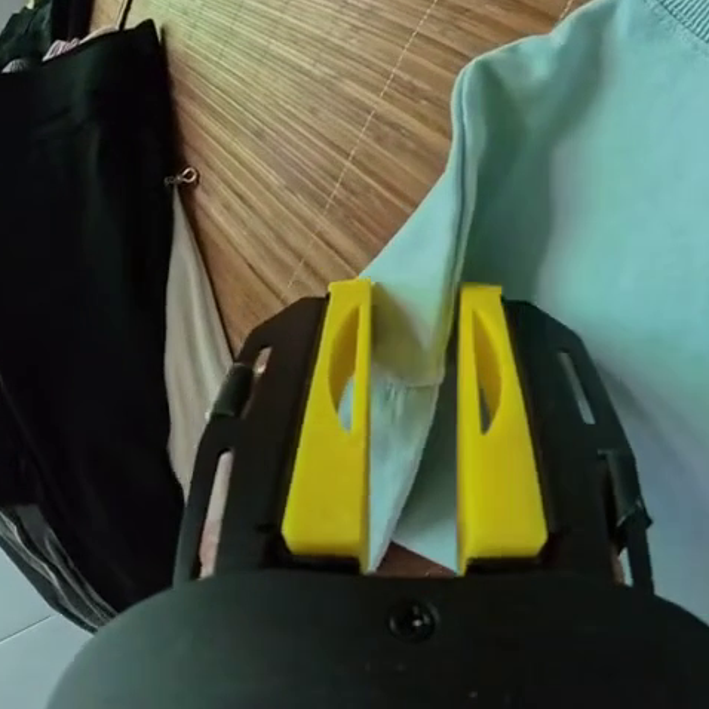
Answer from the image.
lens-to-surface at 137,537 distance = 19 inches.
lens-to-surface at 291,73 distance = 10 inches.
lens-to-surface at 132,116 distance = 14 inches.
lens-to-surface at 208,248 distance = 15 inches.
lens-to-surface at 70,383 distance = 16 inches.
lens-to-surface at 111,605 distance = 21 inches.
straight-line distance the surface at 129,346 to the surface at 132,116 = 9 inches.
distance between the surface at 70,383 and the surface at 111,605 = 15 inches.
